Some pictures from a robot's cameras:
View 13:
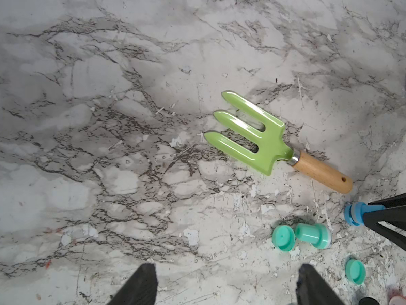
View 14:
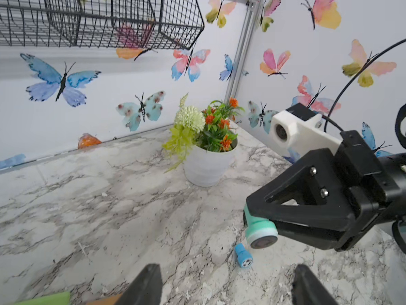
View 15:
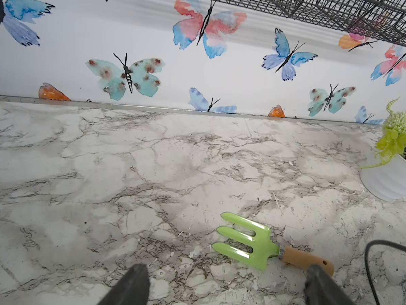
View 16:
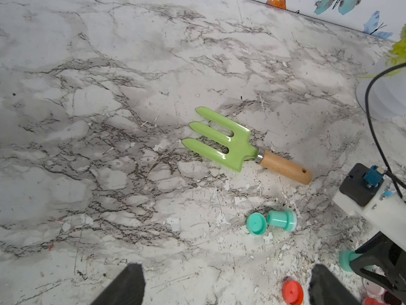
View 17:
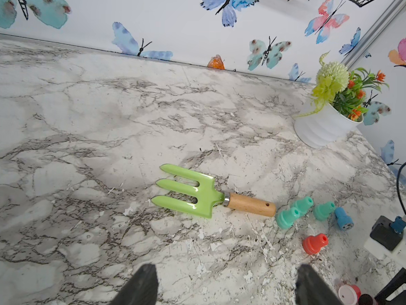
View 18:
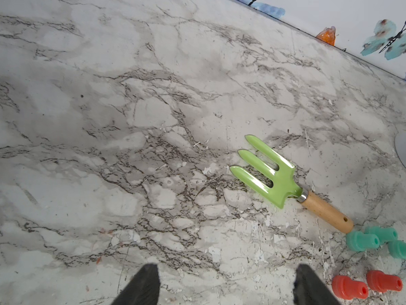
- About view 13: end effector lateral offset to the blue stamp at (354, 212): right by 156mm
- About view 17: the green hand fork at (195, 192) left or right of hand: left
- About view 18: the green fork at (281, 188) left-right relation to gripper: right
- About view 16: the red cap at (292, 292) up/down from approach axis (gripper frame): down by 197mm
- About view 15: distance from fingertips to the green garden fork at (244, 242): 295mm
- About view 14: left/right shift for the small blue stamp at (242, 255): right by 35mm
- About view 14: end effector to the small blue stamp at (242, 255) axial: 231mm
